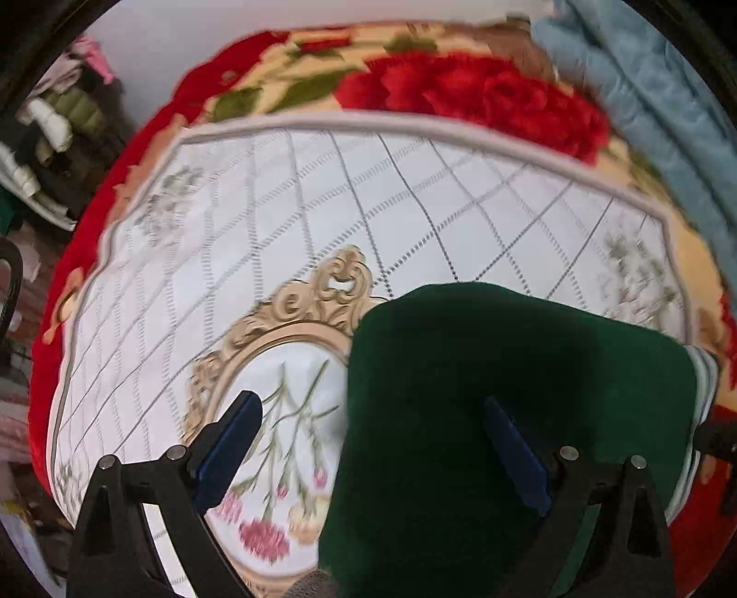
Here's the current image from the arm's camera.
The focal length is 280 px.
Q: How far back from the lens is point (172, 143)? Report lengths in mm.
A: Roughly 343 mm from the viewpoint.
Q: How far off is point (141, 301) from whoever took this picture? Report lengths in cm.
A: The camera is 22.2 cm from point (141, 301).
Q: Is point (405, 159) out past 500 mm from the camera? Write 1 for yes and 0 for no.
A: 0
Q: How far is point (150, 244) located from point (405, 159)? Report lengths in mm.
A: That's roughly 303 mm.
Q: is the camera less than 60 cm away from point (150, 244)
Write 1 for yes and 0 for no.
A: 1
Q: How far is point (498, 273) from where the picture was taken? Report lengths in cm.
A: 19.3 cm, roughly.
